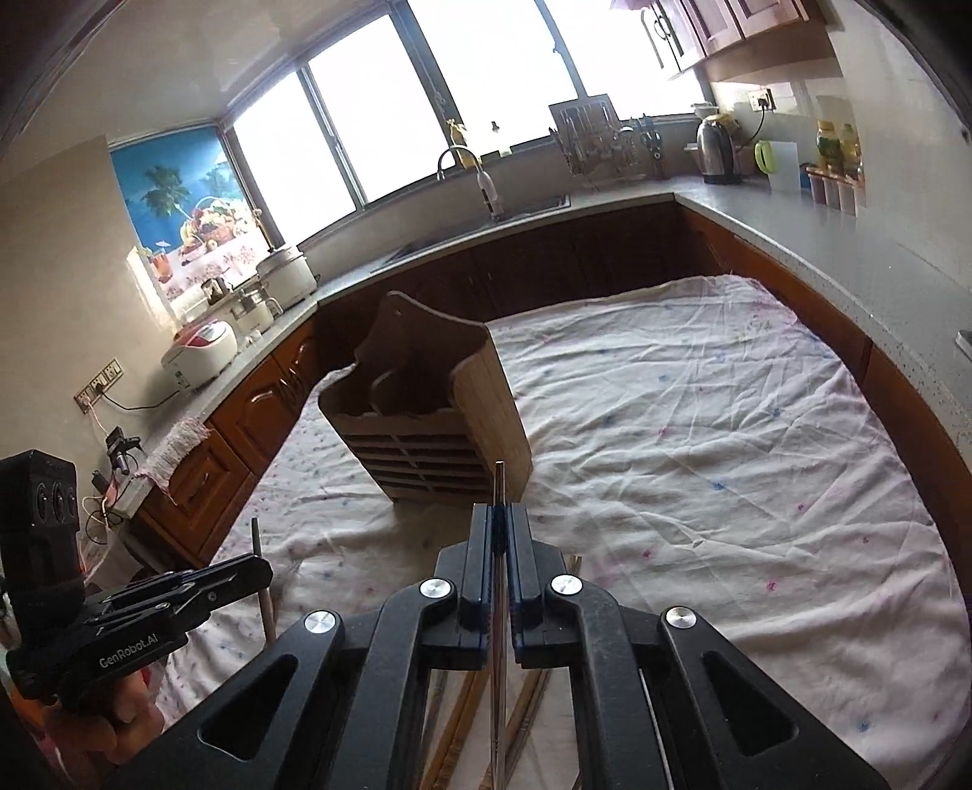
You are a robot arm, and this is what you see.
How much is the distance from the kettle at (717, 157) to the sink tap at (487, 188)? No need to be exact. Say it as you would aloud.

Ninety-four centimetres

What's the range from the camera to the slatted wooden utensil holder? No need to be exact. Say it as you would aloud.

Twenty-four centimetres

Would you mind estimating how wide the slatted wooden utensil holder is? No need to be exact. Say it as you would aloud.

Nineteen centimetres

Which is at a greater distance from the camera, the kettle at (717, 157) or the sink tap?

The sink tap

